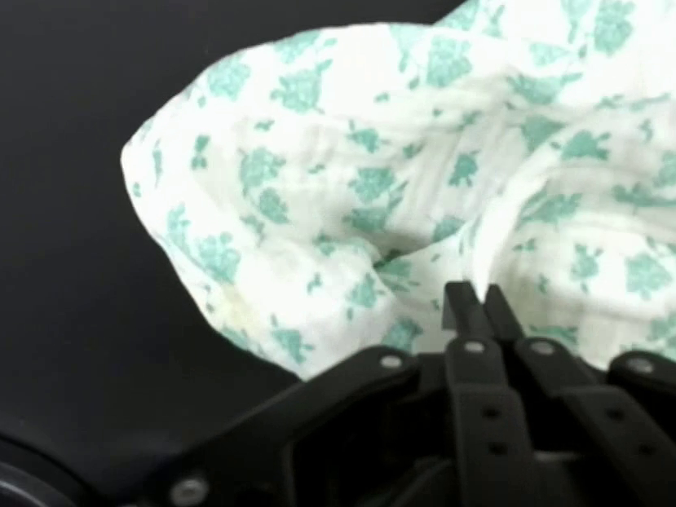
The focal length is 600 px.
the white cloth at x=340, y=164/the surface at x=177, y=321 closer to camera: the white cloth at x=340, y=164
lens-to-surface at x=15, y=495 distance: 11.4 inches
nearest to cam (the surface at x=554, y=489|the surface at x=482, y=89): the surface at x=554, y=489
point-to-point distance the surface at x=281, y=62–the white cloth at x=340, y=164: 1.3 inches
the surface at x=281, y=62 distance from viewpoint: 6.4 inches
